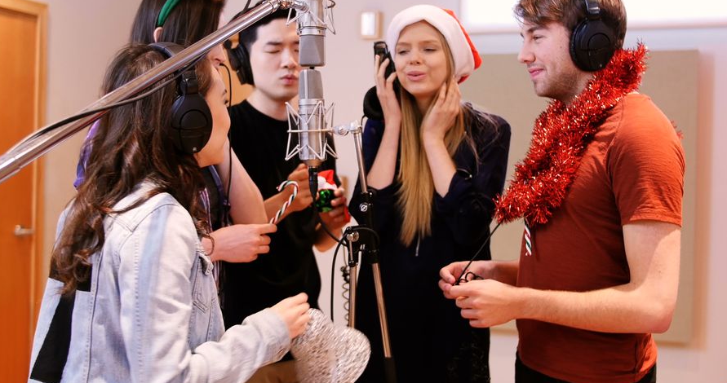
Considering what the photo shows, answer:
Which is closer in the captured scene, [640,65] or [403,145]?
[640,65]

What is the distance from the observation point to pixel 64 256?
1132mm

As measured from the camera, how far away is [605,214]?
4.64 feet

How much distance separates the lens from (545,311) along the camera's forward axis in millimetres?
1399

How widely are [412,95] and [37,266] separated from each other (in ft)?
8.03

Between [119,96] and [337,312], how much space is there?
9.50 feet

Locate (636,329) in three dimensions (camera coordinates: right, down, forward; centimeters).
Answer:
(54, 28, 135)

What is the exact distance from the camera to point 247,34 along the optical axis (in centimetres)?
214

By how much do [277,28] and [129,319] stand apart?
1.24 meters

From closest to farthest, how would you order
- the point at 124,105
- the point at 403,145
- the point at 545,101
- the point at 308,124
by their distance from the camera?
the point at 124,105 < the point at 308,124 < the point at 403,145 < the point at 545,101

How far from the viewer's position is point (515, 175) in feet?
5.72

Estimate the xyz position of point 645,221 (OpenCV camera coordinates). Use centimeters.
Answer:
(54, 6, 129)

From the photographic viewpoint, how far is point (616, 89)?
147cm

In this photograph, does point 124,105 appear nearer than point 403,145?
Yes

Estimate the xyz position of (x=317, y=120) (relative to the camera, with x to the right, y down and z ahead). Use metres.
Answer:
(-0.10, -0.15, 1.44)

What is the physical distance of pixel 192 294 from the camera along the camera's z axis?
3.84ft

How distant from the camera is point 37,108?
3.48 meters

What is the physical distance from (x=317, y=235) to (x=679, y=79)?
6.84ft

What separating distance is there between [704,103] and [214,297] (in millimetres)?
2857

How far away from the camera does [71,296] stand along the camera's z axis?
1126mm

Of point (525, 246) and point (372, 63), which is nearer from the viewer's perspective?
point (525, 246)

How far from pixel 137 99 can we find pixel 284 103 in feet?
3.81

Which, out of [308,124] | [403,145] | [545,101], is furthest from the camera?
[545,101]
